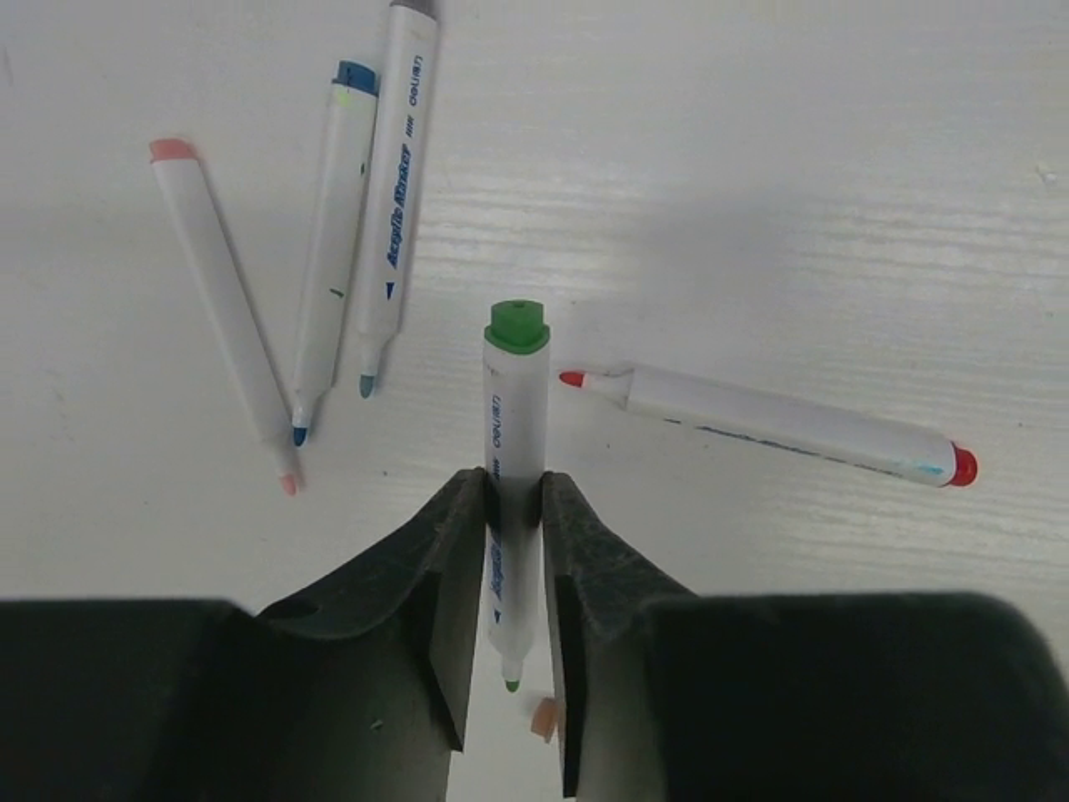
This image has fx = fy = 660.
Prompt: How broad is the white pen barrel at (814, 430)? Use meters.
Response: 0.014 m

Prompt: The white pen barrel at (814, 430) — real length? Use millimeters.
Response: 89 mm

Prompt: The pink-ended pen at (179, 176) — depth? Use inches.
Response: 7.5 in

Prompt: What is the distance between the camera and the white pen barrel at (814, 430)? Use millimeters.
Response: 178 mm

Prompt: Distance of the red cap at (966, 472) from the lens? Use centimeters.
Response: 17.4 cm

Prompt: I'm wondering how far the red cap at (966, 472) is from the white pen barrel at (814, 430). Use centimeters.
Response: 4.1 cm

